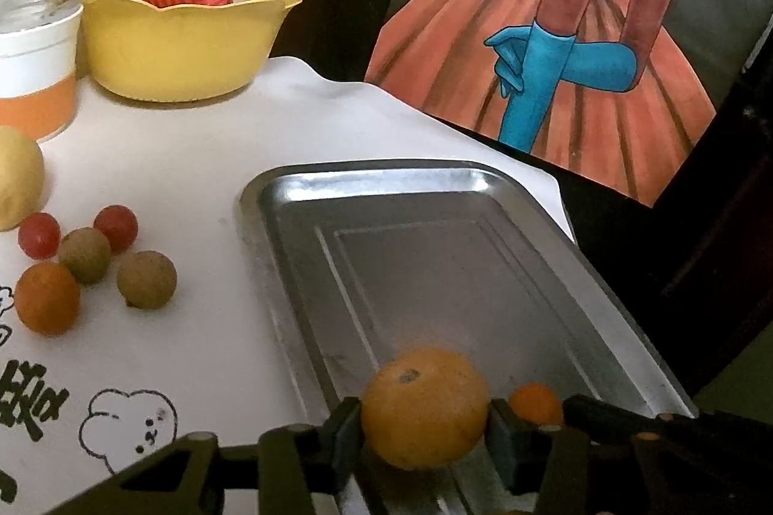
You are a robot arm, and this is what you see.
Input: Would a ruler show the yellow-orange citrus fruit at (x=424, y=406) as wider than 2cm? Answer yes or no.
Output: Yes.
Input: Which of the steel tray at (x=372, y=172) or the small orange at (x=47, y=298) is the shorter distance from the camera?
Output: The closer one is the small orange.
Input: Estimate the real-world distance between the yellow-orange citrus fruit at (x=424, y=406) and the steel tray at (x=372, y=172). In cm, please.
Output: Close to 19.8cm.
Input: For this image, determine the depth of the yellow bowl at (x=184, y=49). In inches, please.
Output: 9.8in or so.
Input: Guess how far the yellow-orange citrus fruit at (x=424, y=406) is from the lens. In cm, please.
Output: Approximately 13.0cm.
